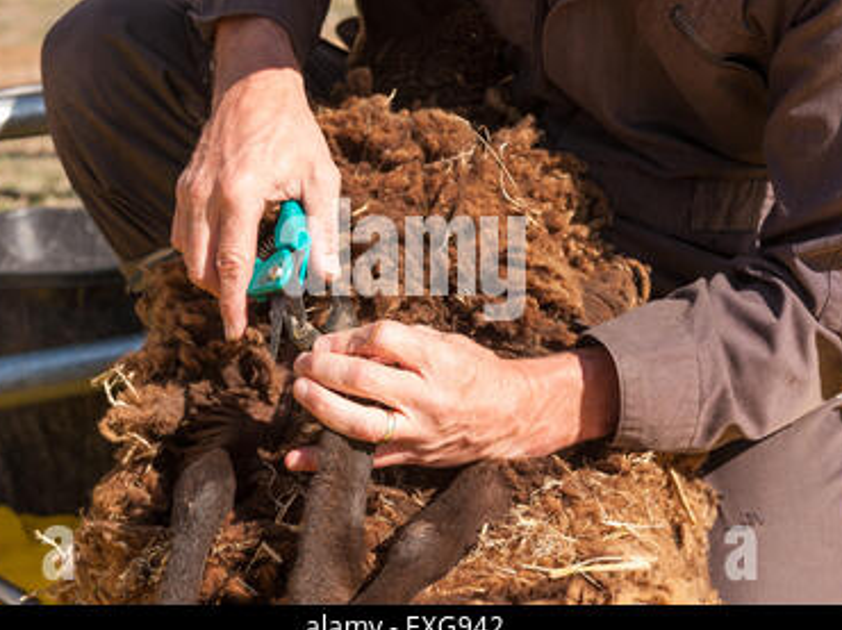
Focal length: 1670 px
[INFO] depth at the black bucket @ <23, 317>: 153 centimeters.
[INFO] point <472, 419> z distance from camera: 91 centimeters.
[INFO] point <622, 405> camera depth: 93 centimeters.
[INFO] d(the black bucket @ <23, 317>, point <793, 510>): 77 centimeters.
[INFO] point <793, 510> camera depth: 105 centimeters.
